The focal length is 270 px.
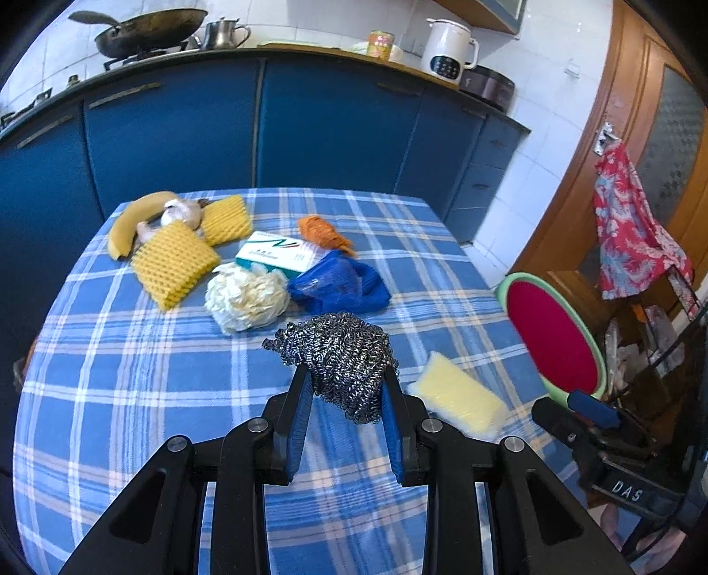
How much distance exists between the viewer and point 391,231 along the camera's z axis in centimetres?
36.6

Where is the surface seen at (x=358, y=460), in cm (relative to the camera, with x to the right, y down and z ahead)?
(0.7, 10.9, 16.5)

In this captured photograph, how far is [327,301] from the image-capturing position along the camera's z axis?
0.742 feet

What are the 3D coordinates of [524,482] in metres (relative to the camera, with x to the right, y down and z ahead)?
(0.044, 0.045, 0.046)

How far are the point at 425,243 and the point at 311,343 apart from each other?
0.961ft

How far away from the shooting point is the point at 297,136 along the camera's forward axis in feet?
1.796

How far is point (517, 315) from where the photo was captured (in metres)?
0.442

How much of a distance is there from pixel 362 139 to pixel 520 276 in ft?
1.754

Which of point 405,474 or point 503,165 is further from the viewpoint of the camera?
point 503,165

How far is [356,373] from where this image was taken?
11.1 cm

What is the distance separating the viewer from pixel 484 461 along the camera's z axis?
0.063 metres

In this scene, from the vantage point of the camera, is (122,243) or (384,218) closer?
(122,243)

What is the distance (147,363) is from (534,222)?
1.532 meters

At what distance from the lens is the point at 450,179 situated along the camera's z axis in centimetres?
96.1

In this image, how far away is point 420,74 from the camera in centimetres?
53.4

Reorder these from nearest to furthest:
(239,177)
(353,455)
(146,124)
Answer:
1. (353,455)
2. (146,124)
3. (239,177)

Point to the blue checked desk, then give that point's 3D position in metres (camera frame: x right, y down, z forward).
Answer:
[133,376], at (-0.175, 0.061, 0.165)

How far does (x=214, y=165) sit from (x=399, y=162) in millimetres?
551

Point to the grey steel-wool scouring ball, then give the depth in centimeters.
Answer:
[341,354], 11.7 centimeters
